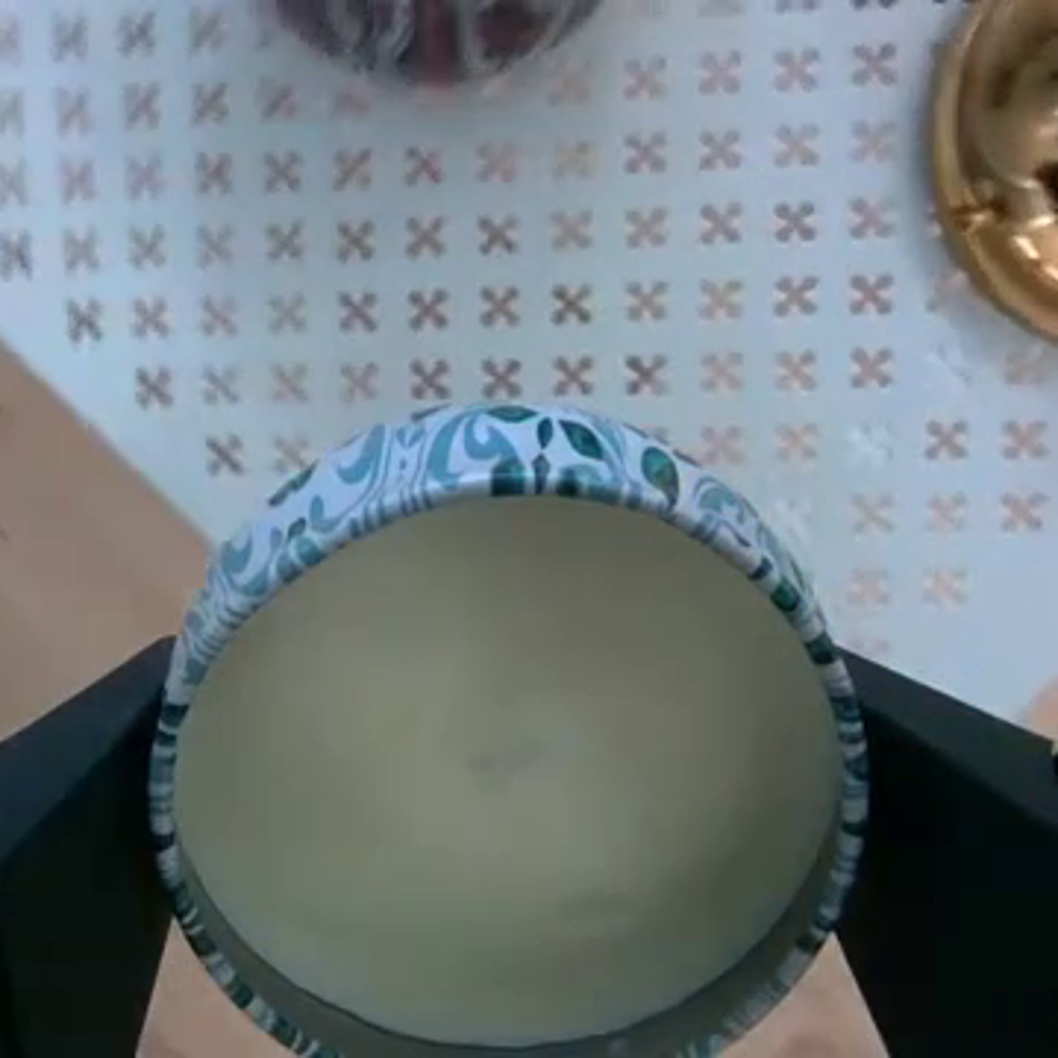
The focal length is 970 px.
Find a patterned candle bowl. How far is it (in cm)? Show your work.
Position in the image: (512, 759)
Opposite edges: (160, 731), (859, 731)
Apparent size = 859 − 160 = 699 px
Actual size ≈ 5.8 cm
Distance = focal length × actual size ÷ apparent size = 970 × 5.8 ÷ 699 = 8.0 cm
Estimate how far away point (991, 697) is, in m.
0.147
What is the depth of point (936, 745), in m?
0.077
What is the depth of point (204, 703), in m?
0.081
